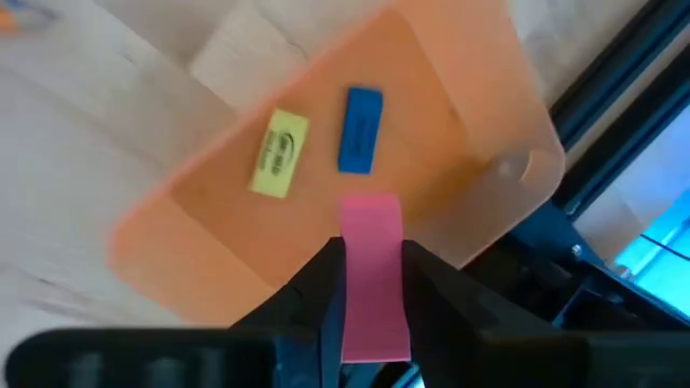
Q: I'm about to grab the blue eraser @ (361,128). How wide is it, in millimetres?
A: 21 millimetres
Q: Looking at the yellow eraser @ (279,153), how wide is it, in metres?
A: 0.022 metres
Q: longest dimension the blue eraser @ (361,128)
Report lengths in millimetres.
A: 54 millimetres
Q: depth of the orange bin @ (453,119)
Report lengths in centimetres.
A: 23.3 centimetres
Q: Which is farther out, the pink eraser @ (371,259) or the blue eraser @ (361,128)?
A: the blue eraser
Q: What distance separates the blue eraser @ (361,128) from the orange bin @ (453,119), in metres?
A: 0.065 metres
